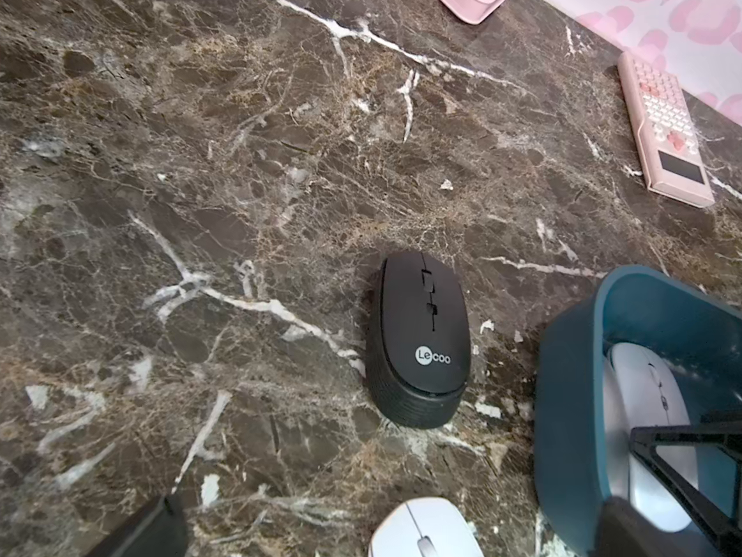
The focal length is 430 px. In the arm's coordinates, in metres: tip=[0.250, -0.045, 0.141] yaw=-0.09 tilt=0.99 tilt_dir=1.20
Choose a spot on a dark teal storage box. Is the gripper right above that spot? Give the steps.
Dark teal storage box: pixel (738, 367)
Where the gripper would land: (283, 511)
Offset right in the image: about 0.320 m
Offset up in the image: about 0.085 m
Image right, in the arm's axes = (cos(yaw), sin(yaw)) = (cos(-0.09), sin(-0.09)) = (0.996, -0.090)
Image up, in the arm's axes = (-sin(yaw), cos(yaw)) = (0.090, 0.996)
Move = offset right * image right + offset up * image up = 0.320 * (0.996, -0.090) + 0.085 * (0.090, 0.996) = (0.326, 0.056) m
Target = tip + move = (0.250, -0.045) + (0.326, 0.056) = (0.576, 0.011) m
Length of the move = sqrt(0.326^2 + 0.056^2) = 0.331 m
Lined up (within 0.02 m)? 0.331 >= 0.02, so no
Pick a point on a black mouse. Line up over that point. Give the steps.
Black mouse: pixel (419, 341)
Where the gripper would land: (283, 511)
Offset right in the image: about 0.058 m
Offset up in the image: about 0.074 m
Image right, in the arm's axes = (cos(yaw), sin(yaw)) = (cos(-0.09), sin(-0.09)) = (0.996, -0.090)
Image up, in the arm's axes = (-sin(yaw), cos(yaw)) = (0.090, 0.996)
Move = offset right * image right + offset up * image up = 0.058 * (0.996, -0.090) + 0.074 * (0.090, 0.996) = (0.064, 0.068) m
Target = tip + move = (0.250, -0.045) + (0.064, 0.068) = (0.314, 0.023) m
Length of the move = sqrt(0.064^2 + 0.068^2) = 0.093 m
Lined up before the move (within 0.02 m)? 0.093 >= 0.02, so no
